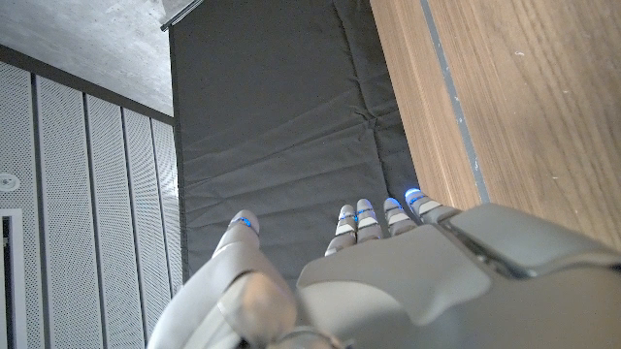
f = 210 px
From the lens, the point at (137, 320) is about 1.230 meters away.
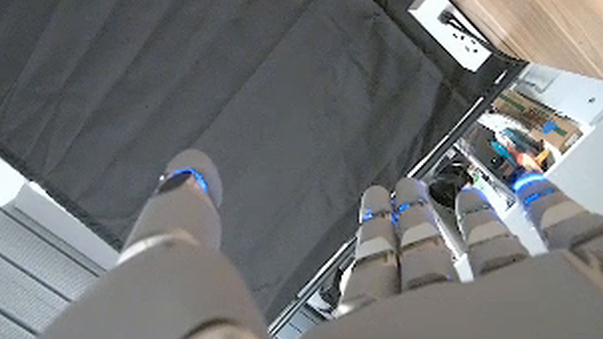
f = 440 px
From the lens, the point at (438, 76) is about 0.869 meters away.
